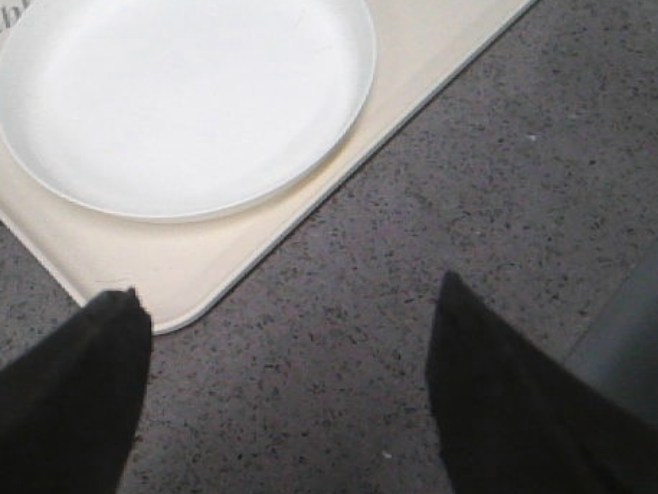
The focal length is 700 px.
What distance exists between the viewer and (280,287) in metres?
0.30

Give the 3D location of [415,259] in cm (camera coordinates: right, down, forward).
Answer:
(3.6, 0.5, 30.0)

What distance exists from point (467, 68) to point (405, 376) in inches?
6.24

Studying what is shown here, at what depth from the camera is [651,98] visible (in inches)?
13.14

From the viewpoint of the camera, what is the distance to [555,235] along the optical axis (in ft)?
1.00

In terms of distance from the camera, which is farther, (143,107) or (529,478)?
(143,107)

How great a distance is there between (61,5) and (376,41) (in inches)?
6.58

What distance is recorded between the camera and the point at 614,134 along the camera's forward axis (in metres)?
0.33

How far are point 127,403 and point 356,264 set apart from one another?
19.6 cm

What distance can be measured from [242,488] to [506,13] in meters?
0.26

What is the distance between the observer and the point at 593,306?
11.38 inches

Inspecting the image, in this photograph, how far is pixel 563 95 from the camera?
33.7 centimetres

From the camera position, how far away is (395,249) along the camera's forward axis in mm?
303

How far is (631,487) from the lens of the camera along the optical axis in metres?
0.07

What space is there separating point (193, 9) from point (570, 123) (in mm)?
201

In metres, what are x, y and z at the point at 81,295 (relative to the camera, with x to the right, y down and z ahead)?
(-0.102, 0.020, 0.289)

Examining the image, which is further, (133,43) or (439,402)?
(133,43)

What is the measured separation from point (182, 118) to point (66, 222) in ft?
0.24

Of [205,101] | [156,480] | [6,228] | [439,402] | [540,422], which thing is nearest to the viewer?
[540,422]

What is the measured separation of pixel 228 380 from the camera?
280 millimetres

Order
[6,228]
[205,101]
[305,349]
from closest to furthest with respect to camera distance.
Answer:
[305,349]
[6,228]
[205,101]

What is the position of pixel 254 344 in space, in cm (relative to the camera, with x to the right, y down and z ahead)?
(-3.0, 3.9, 28.5)

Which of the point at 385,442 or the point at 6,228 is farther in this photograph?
the point at 6,228
